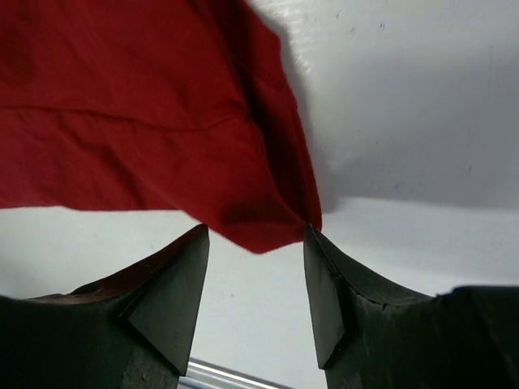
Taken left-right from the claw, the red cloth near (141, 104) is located 61 millimetres to the left.
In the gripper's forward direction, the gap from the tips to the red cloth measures 61 millimetres.
